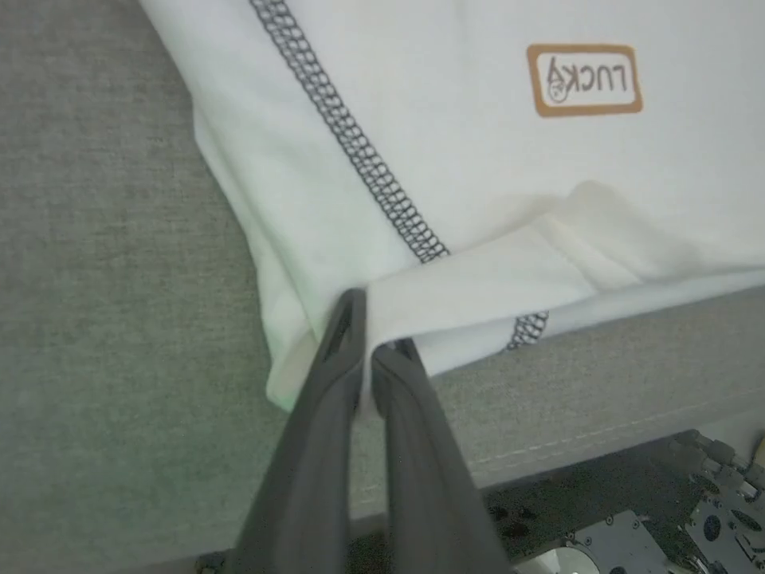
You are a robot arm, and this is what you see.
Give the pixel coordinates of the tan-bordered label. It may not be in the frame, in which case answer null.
(584,79)
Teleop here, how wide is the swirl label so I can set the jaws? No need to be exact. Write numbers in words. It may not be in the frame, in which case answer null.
null
